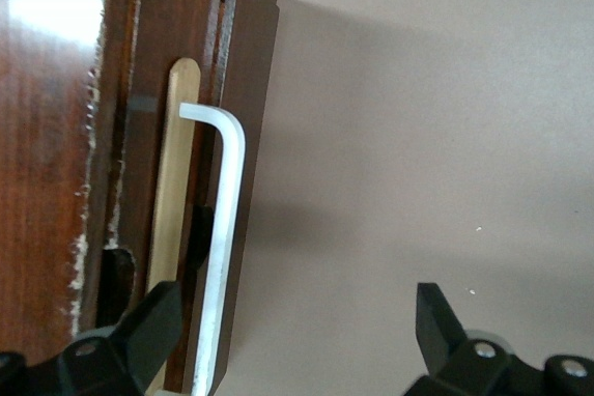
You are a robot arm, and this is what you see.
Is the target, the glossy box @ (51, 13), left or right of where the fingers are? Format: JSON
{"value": "left"}

